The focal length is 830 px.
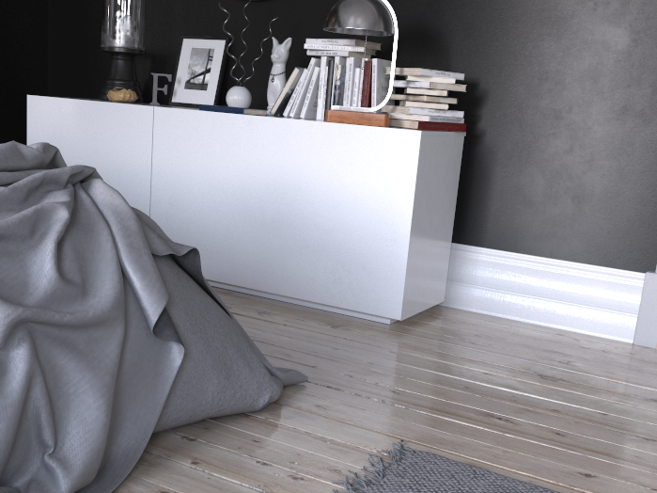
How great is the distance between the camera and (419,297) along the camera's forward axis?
12.9ft

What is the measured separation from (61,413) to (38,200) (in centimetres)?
62

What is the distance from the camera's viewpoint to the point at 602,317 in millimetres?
3940

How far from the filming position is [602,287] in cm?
395

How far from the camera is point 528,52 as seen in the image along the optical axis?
402 centimetres

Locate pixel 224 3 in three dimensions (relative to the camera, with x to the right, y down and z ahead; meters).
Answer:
(-0.59, -1.37, 4.79)

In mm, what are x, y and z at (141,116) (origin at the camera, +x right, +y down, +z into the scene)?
(-970, -673, 4330)

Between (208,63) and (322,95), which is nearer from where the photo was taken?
(322,95)

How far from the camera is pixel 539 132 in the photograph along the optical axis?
13.2 ft

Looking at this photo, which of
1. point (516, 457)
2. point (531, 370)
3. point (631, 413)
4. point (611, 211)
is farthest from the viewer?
point (611, 211)

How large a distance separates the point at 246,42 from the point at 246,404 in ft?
9.05

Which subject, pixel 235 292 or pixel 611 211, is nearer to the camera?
pixel 611 211

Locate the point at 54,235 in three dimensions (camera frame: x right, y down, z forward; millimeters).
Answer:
(-692, -28, 2087)

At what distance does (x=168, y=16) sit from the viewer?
4983 mm

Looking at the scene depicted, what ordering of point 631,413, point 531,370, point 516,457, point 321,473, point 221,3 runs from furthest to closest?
point 221,3, point 531,370, point 631,413, point 516,457, point 321,473

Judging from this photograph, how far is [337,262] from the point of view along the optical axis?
3.87 m

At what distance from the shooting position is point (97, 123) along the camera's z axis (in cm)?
448

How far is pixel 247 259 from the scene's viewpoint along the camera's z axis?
4.11 metres

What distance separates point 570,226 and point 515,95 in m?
0.67

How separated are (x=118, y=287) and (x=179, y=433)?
0.51 metres

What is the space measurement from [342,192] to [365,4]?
2.68ft

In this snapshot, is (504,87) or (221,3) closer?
(504,87)

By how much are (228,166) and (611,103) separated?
70.8 inches
